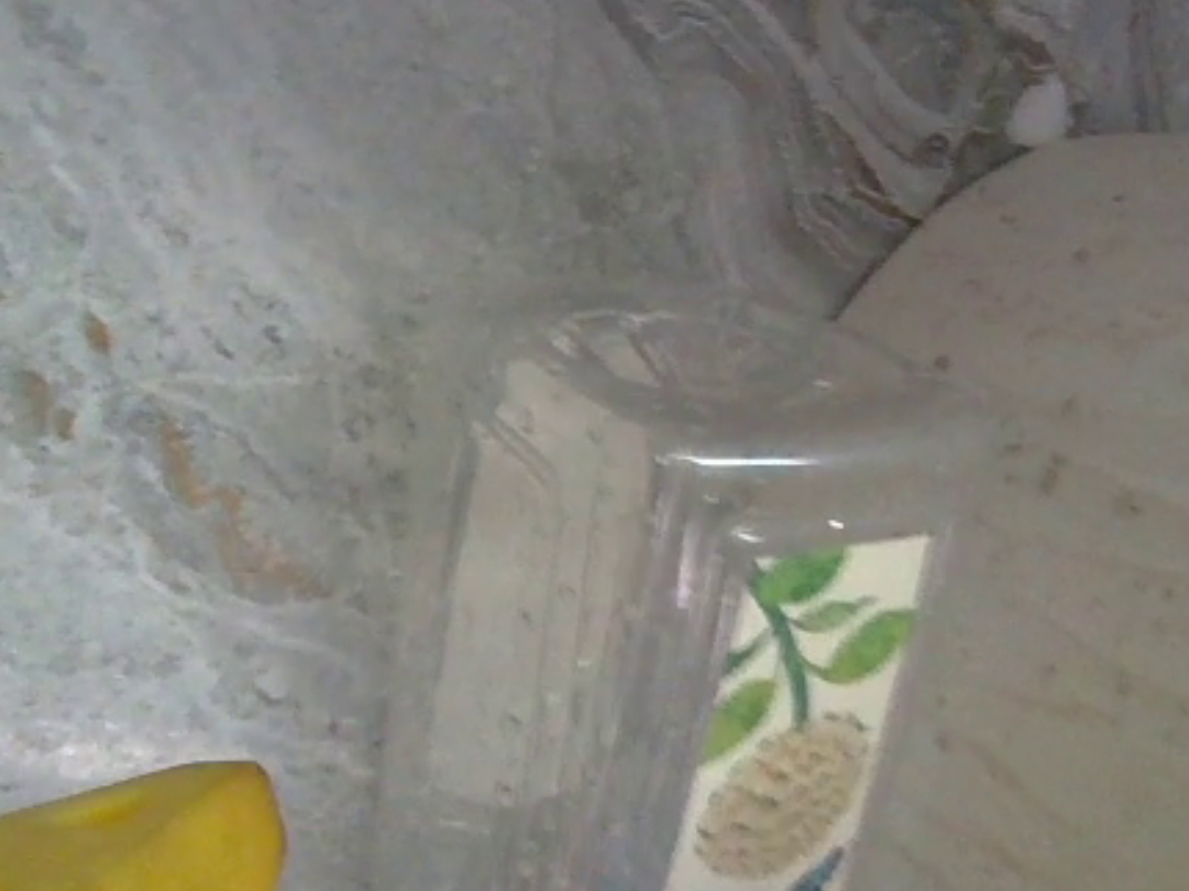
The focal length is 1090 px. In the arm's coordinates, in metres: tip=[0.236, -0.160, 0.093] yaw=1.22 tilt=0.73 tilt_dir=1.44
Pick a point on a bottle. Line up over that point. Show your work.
Bottle: at (662, 623)
Spot straight below the gripper: (579, 675)
Offset right in the image ≈ 0.006 m
Offset up in the image ≈ 0.007 m
Image right, in the arm's axes = (cos(yaw), sin(yaw)) = (cos(1.22), sin(1.22)) = (0.344, 0.939)
Image up, in the arm's axes = (-sin(yaw), cos(yaw)) = (-0.939, 0.344)
Move = offset right · image right + offset up · image up = 0.006 · (0.344, 0.939) + 0.007 · (-0.939, 0.344) = (-0.005, 0.008) m
Goal = tip + move = (0.236, -0.160) + (-0.005, 0.008) = (0.231, -0.152) m
Length of the move = √((-0.005)² + 0.008²) = 0.009 m
Already lined up (within 0.02 m)? 0.009 < 0.02, so yes
